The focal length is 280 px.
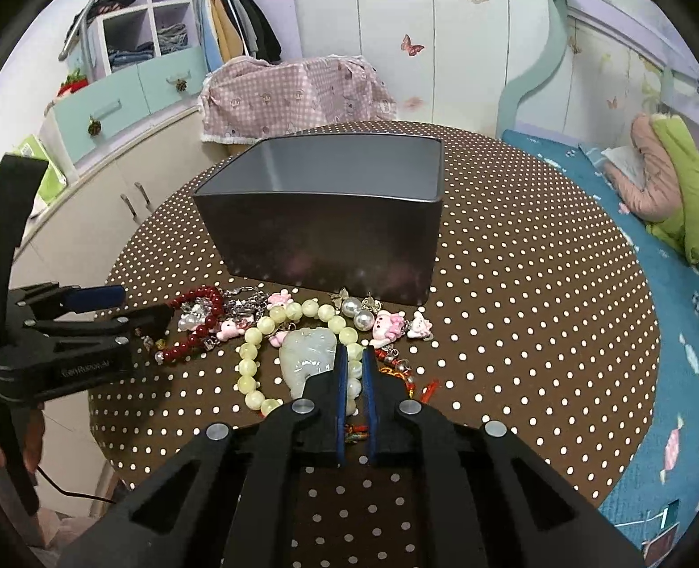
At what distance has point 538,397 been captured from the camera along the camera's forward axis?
10.8 cm

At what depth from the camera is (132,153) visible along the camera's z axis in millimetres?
624

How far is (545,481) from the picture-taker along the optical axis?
0.132 feet

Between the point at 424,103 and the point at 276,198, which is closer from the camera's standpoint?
the point at 276,198

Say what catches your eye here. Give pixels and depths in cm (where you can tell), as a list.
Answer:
- pale bead bracelet [263, 327]
- grey box [325, 245]: 14.3 cm

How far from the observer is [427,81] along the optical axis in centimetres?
116.2

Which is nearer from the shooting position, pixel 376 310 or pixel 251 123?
pixel 376 310

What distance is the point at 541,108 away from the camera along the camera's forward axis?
1.005 metres

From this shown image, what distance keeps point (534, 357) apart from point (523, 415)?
3.6cm

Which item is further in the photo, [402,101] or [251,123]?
[402,101]

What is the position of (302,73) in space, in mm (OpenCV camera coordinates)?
(-158, -700, 713)

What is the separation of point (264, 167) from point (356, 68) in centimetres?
121.7

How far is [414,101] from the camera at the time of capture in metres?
1.269

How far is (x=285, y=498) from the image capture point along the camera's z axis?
46mm

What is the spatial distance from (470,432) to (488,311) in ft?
0.319

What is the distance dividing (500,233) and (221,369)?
0.725 feet

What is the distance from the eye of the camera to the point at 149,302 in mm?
182

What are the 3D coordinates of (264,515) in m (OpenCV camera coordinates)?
(-0.018, 0.047, 0.040)
